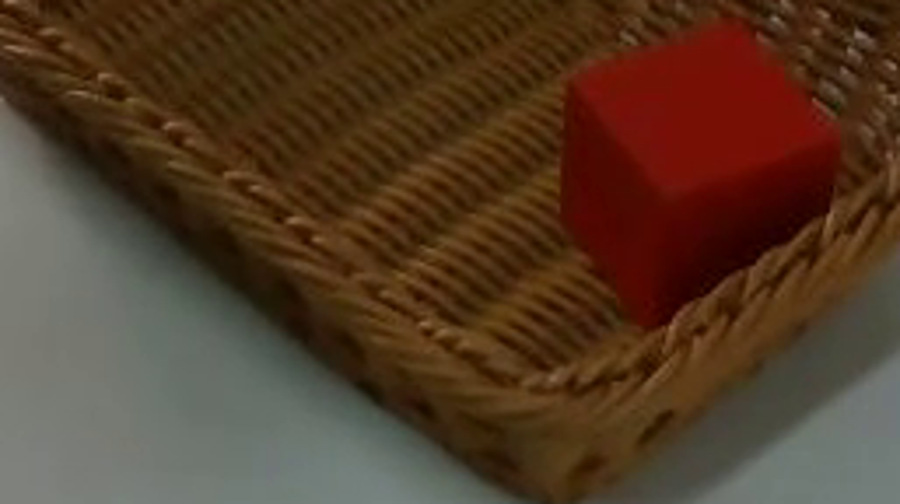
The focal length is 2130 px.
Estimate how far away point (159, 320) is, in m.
0.551
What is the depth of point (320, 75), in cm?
59.9
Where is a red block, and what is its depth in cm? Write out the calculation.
Pixel: (698, 155)
Endpoints: (570, 230), (794, 81)
Span in the image = √((794 − 570)² + (230 − 81)²) = 269 px
Real span ≈ 6.7 cm
Distance from the camera = focal length × real span / span in the image = 2130 × 6.7 / 269 = 53.1 cm
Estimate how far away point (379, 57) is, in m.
0.605
